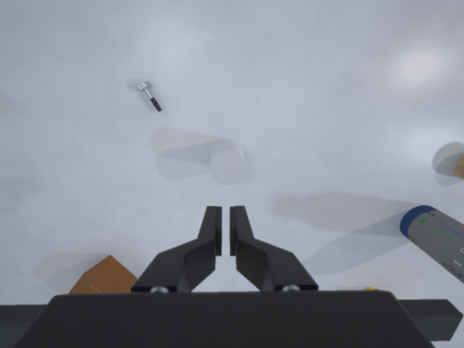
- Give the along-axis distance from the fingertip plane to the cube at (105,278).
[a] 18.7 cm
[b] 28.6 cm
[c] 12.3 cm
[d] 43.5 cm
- [c]
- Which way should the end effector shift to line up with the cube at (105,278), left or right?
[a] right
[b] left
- [b]
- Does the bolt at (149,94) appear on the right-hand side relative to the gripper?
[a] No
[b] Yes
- [a]
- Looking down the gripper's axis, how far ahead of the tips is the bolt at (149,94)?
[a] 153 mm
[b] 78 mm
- [a]
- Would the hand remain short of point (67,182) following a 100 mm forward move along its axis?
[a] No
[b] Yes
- [b]
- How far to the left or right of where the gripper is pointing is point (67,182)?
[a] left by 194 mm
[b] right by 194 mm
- [a]
